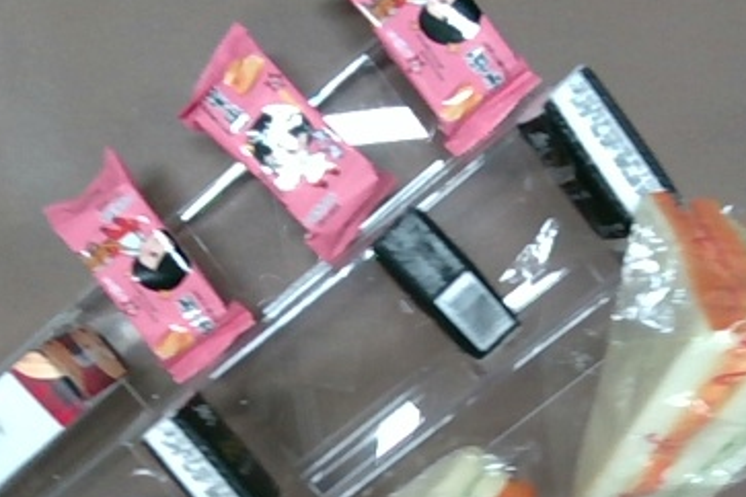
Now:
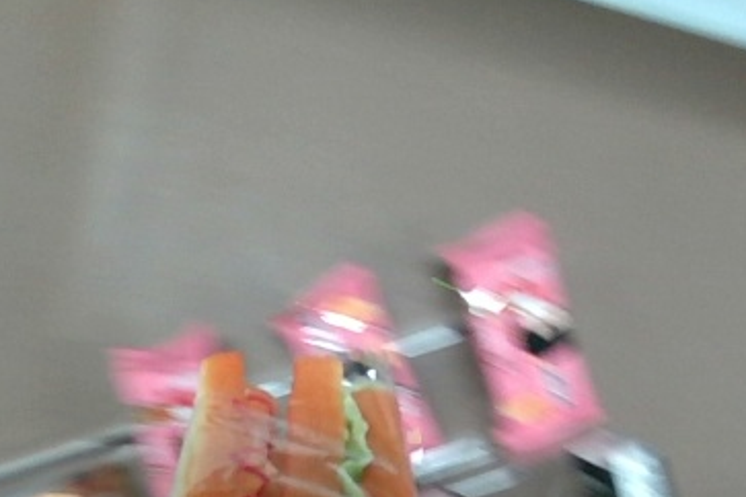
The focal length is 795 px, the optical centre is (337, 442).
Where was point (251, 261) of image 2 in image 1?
[147, 74]
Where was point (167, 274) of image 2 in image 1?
[72, 120]
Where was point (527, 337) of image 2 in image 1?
[433, 27]
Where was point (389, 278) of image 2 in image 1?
[288, 34]
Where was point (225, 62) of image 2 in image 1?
out of view
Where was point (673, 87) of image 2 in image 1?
out of view
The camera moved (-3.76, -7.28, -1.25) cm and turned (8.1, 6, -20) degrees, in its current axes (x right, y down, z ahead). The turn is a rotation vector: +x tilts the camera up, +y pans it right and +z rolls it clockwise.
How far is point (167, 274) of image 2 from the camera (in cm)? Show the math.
In image 1: (72, 120)
Lens distortion: small
Without the rotation = (72, 120) rotated by (-8.1, -6, 20) degrees = (101, 152)
Parallax in y = 152 - 274 = -122 px
Pixels from centre = 152 - 442 = -290 px
Depth = (focal length * move down - pixels from centre * move ahead) / parallax = (795 * (-7.28) - (-290) * (-1.25)) / (-122) = (-5787.6 - 362.5) / (-122) = -6150.1 / (-122) = 50.4 cm
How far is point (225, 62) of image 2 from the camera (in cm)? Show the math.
In image 1: out of view, so can't triangulate
Depth by eye ≈ 48.3 cm
